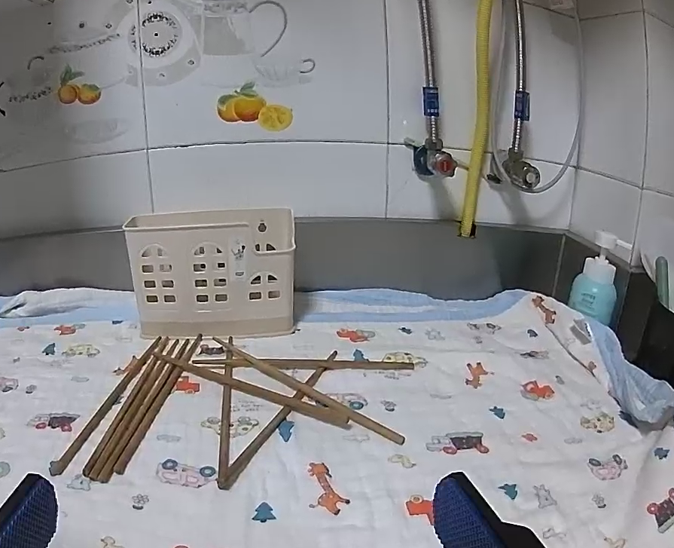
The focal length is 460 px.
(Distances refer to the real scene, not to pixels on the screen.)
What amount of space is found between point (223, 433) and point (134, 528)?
12.2 centimetres

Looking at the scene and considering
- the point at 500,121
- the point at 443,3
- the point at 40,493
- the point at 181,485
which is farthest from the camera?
the point at 500,121

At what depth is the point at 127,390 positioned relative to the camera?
16.87 inches

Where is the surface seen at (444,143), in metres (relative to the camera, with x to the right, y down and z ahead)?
(0.161, -0.190, 0.646)

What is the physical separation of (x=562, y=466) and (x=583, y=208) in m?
0.466

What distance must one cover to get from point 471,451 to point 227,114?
500mm

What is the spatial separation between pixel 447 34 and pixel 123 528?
69.2 centimetres

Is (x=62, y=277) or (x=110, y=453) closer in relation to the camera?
(x=110, y=453)

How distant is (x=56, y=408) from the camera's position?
38.4cm

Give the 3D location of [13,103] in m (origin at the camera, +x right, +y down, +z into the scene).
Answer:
(-0.444, -0.272, 0.522)

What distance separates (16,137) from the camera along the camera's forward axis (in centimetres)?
54.0

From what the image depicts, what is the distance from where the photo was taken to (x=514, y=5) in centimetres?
55.5

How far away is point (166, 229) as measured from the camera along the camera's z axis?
48.4 cm

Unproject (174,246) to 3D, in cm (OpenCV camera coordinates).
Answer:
(-17.9, -3.4, 49.3)

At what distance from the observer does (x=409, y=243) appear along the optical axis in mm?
664

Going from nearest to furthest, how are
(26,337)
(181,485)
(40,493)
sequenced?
(40,493) → (181,485) → (26,337)

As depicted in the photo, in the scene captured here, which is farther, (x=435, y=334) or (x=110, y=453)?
(x=435, y=334)

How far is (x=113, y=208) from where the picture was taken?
606 mm

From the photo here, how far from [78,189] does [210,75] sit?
0.815ft

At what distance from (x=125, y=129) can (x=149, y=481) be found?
47.2 cm

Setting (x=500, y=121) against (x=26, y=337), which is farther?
(x=500, y=121)

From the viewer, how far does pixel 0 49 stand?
0.488 m

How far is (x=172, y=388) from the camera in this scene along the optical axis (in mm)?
436
